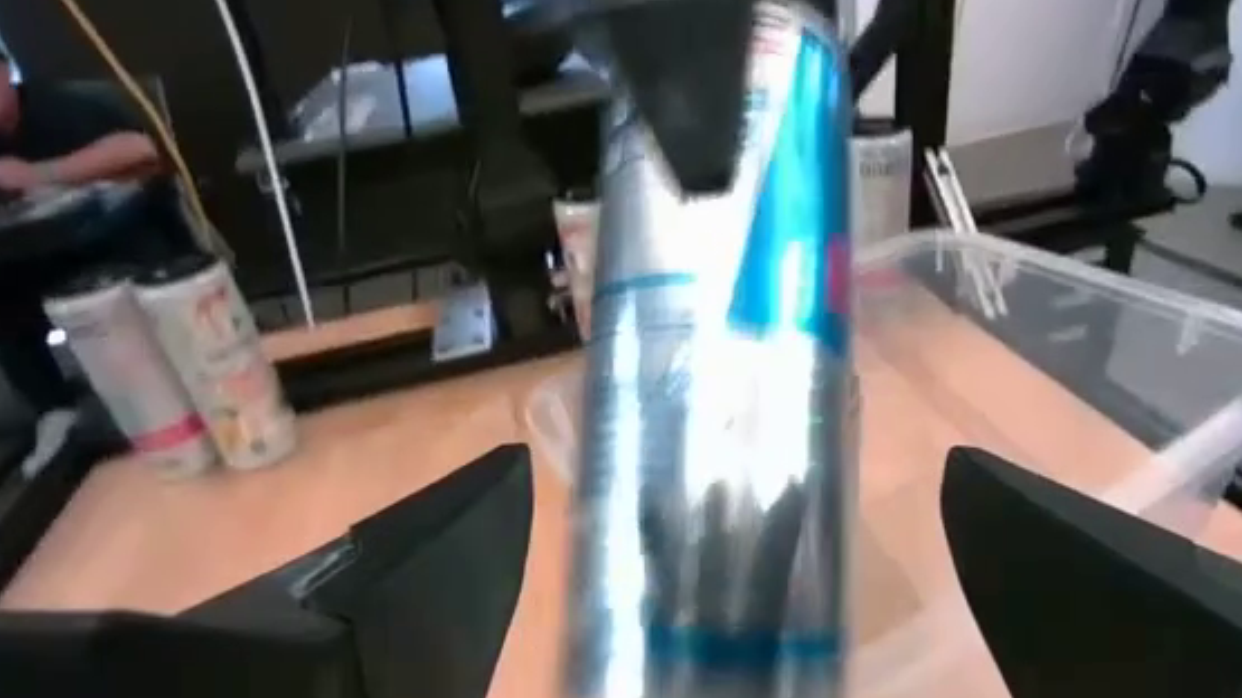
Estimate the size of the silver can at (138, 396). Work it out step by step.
True span ≈ 15.2 cm
Opposite edges: (79, 280), (179, 475)
Apparent span = √((179 - 79)² + (475 - 280)²) = 219 px
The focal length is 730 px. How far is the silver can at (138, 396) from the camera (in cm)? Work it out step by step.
Distance from the camera = focal length × true span / apparent span = 730 × 15.2 / 219 = 50.7 cm
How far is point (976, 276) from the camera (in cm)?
38.0
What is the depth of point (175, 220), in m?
1.960
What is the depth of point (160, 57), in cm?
234.5
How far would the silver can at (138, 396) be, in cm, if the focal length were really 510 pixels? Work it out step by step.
Distance from the camera = focal length × true span / apparent span = 510 × 15.2 / 219 = 35.4 cm
